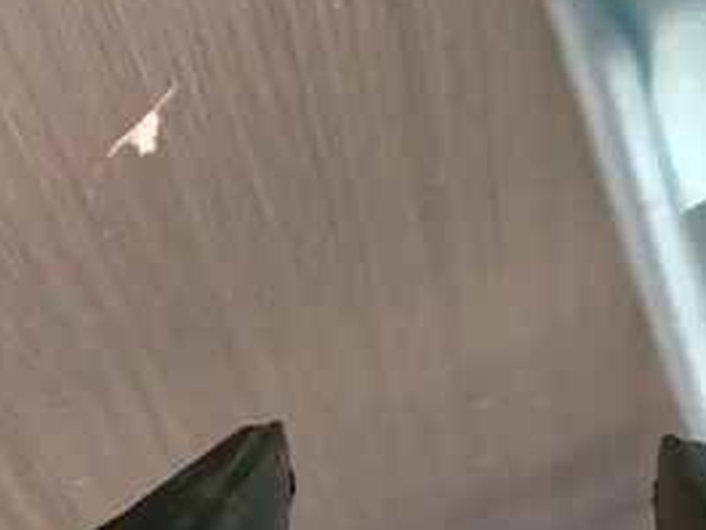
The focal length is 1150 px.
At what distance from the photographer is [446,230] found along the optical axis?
0.321 metres

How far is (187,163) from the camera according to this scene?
0.920 feet

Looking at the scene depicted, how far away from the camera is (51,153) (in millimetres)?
267

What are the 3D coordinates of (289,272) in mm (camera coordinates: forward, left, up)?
(317, 16, -2)

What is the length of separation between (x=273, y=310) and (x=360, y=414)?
0.205 feet

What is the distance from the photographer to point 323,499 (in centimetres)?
39.9

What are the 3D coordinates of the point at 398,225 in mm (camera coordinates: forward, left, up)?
(315, -13, 11)

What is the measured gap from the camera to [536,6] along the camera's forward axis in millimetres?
275

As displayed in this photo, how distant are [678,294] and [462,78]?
3.67 inches

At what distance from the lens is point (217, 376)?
1.108 ft

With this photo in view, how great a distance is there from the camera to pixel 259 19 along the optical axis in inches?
10.16

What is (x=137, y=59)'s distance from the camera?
0.840 ft

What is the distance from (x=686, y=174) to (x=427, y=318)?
16.0 centimetres

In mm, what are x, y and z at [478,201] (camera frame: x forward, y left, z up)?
(317, -35, 18)

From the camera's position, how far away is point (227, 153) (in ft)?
0.923
